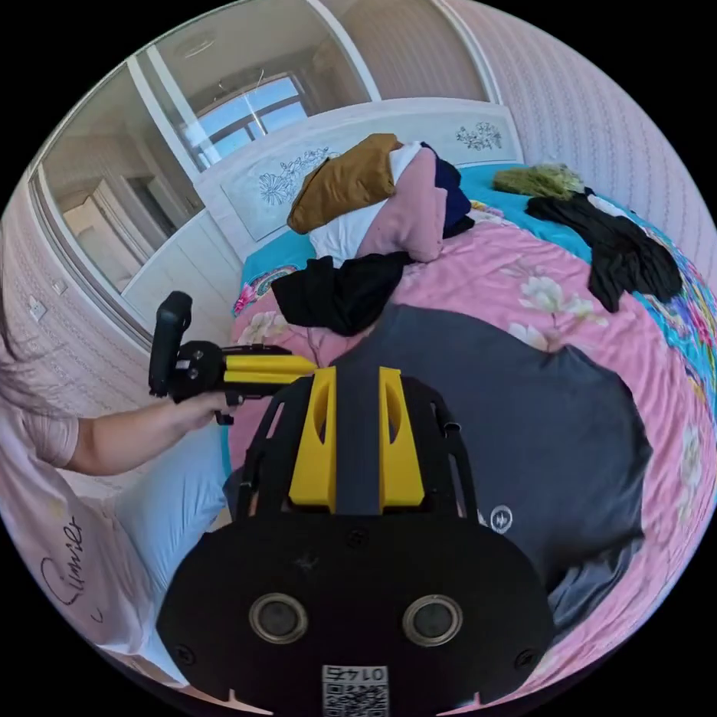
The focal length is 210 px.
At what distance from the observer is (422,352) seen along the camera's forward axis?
0.290 m

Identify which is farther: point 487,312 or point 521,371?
point 487,312

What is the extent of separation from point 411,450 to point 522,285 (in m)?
0.380

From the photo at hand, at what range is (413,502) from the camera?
0.181 feet

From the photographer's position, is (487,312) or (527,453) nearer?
(527,453)

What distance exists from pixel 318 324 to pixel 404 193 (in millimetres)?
293

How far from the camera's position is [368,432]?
24.6 cm

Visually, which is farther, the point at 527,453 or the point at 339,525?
the point at 527,453

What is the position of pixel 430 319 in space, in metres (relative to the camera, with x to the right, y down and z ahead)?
(0.111, -0.062, 0.318)

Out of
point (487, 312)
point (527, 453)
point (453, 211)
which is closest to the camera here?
point (527, 453)

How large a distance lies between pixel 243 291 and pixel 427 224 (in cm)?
57.9

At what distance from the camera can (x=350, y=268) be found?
0.388m

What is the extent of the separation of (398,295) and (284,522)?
1.227 ft

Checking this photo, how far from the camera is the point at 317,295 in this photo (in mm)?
363

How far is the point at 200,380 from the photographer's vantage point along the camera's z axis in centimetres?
15.4

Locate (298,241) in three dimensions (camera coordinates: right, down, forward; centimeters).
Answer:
(-23.0, -45.0, 73.9)

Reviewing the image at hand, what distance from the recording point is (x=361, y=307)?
1.092 feet

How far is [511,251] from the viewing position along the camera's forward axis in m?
0.348

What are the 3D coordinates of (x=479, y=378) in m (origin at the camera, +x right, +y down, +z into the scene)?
(0.152, 0.023, 0.244)

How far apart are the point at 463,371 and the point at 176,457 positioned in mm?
543

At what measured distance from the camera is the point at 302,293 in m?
0.404

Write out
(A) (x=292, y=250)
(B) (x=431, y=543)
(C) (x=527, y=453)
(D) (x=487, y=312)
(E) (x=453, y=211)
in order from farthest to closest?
(A) (x=292, y=250) → (E) (x=453, y=211) → (D) (x=487, y=312) → (C) (x=527, y=453) → (B) (x=431, y=543)

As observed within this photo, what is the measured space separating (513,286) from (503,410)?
22.3 centimetres
